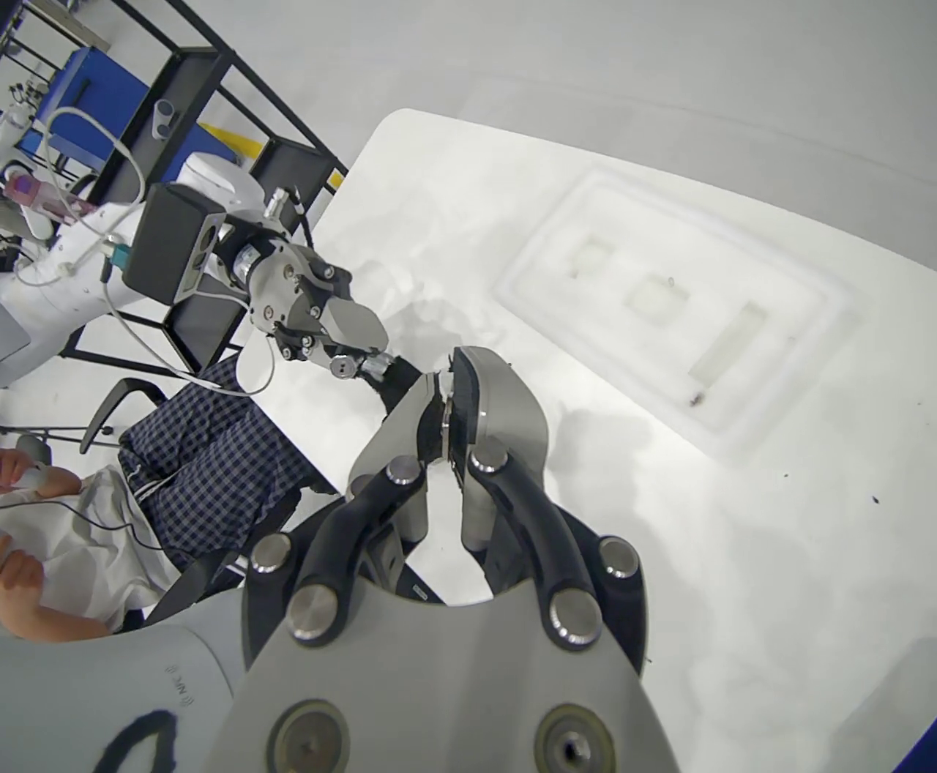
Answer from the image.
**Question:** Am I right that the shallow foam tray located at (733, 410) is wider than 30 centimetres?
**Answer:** No

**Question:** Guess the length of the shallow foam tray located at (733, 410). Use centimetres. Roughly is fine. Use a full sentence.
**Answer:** Measured end to end, the shallow foam tray located at (733, 410) is approximately 34 centimetres.

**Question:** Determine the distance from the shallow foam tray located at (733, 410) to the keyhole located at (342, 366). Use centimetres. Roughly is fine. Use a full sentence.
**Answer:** The 3D distance between the shallow foam tray located at (733, 410) and the keyhole located at (342, 366) comes to 37 centimetres.

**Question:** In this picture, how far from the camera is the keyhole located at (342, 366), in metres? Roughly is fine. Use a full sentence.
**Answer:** In this image, the depth of the keyhole located at (342, 366) is roughly 0.27 metres.

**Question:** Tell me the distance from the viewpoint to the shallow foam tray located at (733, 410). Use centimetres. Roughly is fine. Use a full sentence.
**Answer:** The z-distance from the camera to the shallow foam tray located at (733, 410) is 33 centimetres.

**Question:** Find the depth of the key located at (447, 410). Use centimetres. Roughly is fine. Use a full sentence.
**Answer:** The distance from the camera to the key located at (447, 410) is 12 centimetres.

